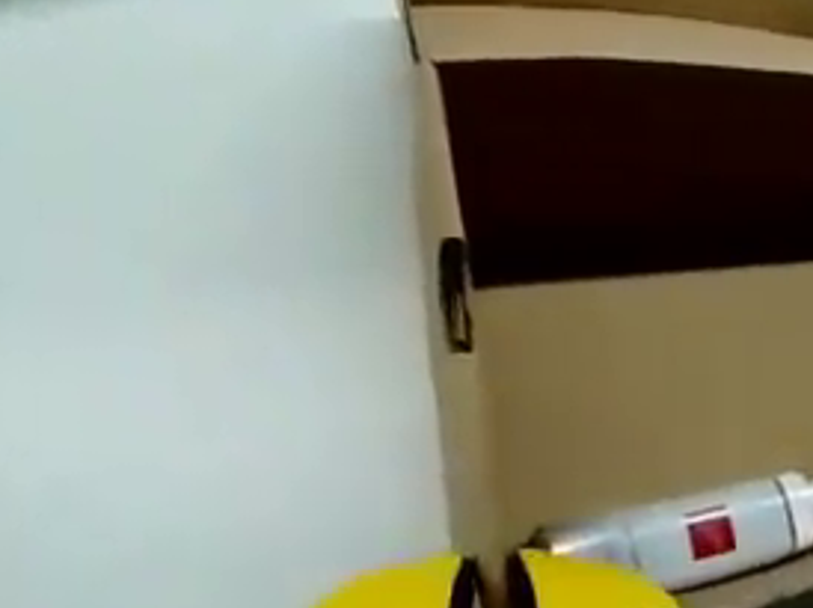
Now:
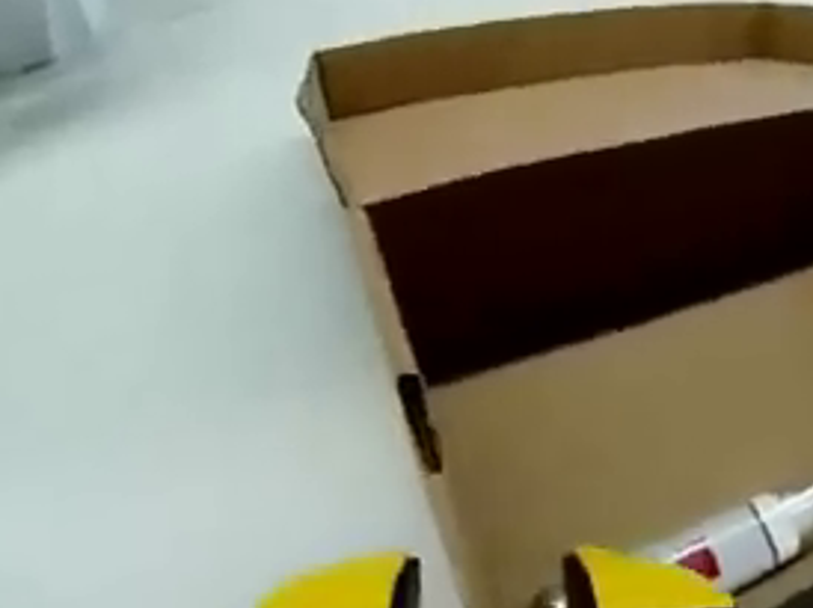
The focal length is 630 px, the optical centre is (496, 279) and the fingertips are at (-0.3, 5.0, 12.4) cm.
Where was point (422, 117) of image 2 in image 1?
[503, 15]
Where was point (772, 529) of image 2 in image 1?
[795, 512]
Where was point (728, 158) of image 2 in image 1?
out of view
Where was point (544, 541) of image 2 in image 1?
[563, 473]
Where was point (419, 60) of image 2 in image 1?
out of view
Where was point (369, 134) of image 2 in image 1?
[446, 17]
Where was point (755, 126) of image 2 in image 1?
out of view
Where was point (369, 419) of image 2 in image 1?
[398, 314]
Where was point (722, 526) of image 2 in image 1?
[746, 497]
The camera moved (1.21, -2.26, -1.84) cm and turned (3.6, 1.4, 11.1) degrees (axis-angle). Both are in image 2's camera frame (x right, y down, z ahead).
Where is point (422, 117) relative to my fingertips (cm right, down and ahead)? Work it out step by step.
Match in image 1: (503, 15)
Lens distortion: too large to triangulate
Depth ~ 30.1 cm
Right of the camera ~ -3.6 cm
Down from the camera ~ -8.0 cm
Offset = (right, down, depth) - fingertips = (-3.6, -8.0, 30.1) - (-0.3, 5.0, 12.4) = (-3.3, -13.0, 17.7) cm
Between the fingers? no
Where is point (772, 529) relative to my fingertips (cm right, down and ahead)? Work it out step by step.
Match in image 1: (795, 512)
Lens distortion: too large to triangulate
Depth ~ 19.5 cm
Right of the camera ~ 9.8 cm
Down from the camera ~ 8.9 cm
Offset = (right, down, depth) - fingertips = (9.8, 8.9, 19.5) - (-0.3, 5.0, 12.4) = (10.1, 3.9, 7.1) cm
Between the fingers? no
